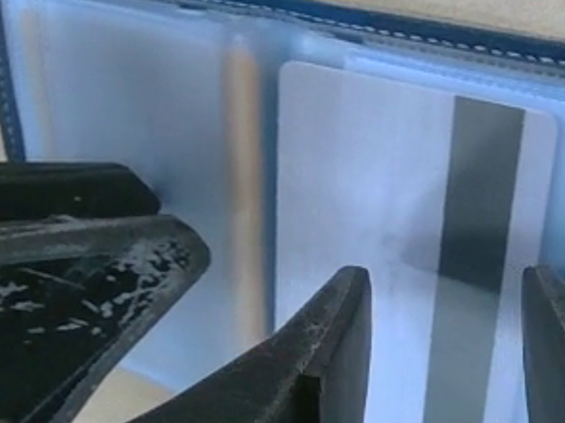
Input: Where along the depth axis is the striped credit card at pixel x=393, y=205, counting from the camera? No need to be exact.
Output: Roughly 6 inches
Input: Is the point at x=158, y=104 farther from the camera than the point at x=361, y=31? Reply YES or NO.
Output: YES
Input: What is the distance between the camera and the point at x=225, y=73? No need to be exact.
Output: Roughly 7 inches
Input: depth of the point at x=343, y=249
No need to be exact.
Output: Roughly 7 inches
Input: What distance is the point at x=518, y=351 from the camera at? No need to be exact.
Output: Roughly 6 inches
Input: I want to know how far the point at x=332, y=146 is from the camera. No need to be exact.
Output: Roughly 7 inches
